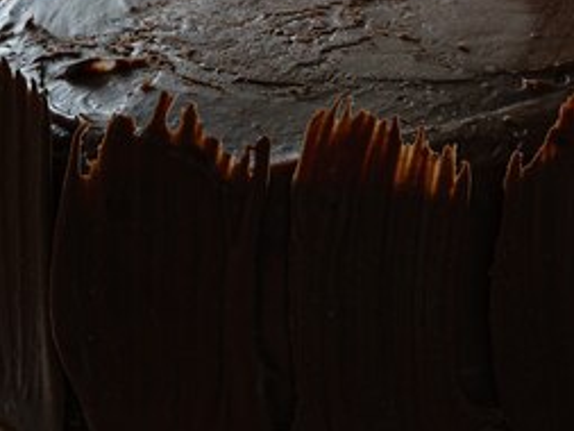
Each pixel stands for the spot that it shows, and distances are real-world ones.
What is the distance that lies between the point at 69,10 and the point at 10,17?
0.09 feet

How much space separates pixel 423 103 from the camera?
0.75 metres

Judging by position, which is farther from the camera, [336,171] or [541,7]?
[541,7]

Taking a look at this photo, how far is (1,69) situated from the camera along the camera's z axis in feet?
2.41

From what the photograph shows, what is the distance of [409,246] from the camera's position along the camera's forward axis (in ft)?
2.34

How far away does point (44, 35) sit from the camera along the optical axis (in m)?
0.83

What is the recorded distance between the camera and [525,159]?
0.74 metres

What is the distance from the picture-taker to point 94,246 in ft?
2.37

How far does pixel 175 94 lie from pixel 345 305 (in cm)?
11

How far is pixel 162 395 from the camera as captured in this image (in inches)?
29.0

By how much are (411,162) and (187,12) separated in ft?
0.58

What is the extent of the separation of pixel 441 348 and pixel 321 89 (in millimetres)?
112

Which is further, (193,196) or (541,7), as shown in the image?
(541,7)

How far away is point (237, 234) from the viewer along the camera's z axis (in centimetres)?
71

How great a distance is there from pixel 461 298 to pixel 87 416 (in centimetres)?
15

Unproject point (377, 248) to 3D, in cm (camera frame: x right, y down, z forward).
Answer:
(3, 1, 71)

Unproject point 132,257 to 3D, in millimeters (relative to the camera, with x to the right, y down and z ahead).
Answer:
(-57, 16, 720)

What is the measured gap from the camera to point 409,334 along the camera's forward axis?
730mm

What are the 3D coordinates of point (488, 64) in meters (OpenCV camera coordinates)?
(0.08, -0.06, 0.78)

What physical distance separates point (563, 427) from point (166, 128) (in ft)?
0.67
